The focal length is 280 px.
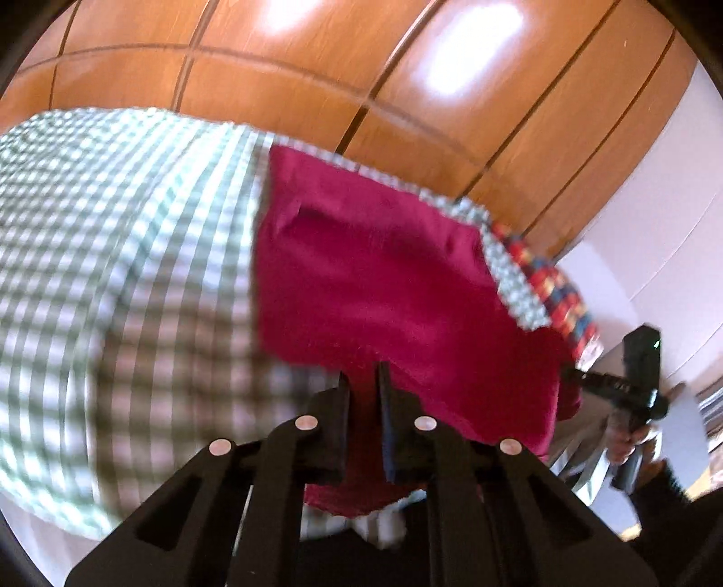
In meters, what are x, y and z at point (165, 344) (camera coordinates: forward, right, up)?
(0.156, -0.134, -0.027)

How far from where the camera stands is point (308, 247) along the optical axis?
0.285 m

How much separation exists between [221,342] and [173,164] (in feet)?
0.857

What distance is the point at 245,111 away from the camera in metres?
0.436

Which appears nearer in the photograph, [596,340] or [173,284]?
[173,284]

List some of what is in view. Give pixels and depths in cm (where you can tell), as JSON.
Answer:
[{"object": "green-and-white checked bedcover", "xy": [113, 253]}, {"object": "glossy orange wood panelling", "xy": [362, 68], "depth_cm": 41.5}, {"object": "crimson fleece garment", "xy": [371, 271], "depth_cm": 30.9}]

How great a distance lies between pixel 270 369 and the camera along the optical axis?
192 millimetres

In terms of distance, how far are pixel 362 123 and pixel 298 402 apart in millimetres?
585

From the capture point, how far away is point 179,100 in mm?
359

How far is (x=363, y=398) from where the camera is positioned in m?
0.106

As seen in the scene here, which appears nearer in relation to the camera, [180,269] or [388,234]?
[180,269]

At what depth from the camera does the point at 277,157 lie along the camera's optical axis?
34.0 cm

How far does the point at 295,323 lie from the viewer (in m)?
0.221

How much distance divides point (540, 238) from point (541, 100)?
0.646 m

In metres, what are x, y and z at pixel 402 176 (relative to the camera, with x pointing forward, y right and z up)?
(0.664, 0.111, 0.335)

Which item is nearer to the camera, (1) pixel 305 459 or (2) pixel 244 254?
(1) pixel 305 459

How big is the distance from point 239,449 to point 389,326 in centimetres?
21.0

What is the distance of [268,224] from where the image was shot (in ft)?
0.909
